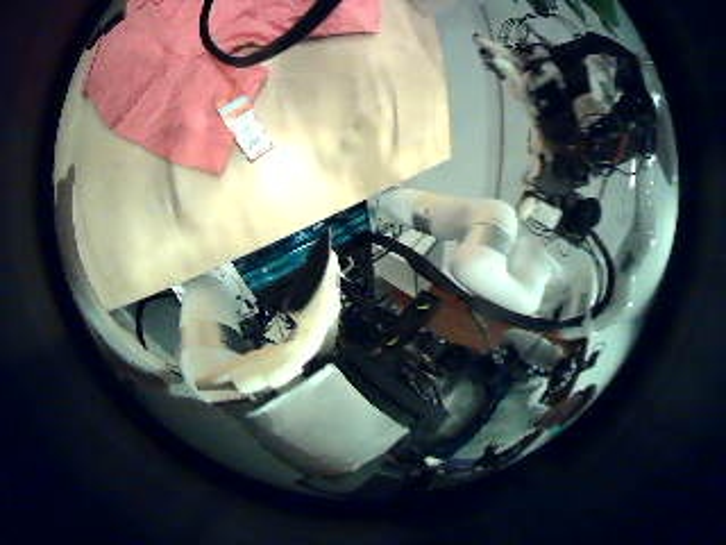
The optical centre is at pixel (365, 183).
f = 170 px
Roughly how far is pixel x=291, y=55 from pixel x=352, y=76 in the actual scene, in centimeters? Roughly 12.2 centimeters in a straight line.
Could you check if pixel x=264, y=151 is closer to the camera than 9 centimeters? no
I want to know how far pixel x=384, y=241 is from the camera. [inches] Its depth is about 13.4 inches.
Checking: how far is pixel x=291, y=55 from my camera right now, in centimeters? That's 21.5 centimeters.
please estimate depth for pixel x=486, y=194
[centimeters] I'd estimate 95.3 centimeters.
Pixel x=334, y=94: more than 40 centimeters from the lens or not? no
